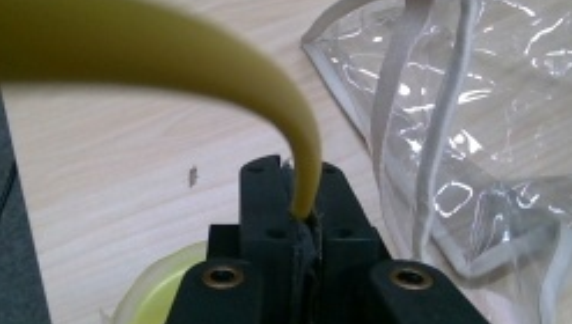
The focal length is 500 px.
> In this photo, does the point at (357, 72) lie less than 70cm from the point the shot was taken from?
yes
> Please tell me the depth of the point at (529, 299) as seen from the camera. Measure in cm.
30.4cm
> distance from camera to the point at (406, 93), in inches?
14.5in
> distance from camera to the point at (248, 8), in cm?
40.5cm
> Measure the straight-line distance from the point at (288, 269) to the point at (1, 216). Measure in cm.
106.8cm
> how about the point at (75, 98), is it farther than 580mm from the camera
no
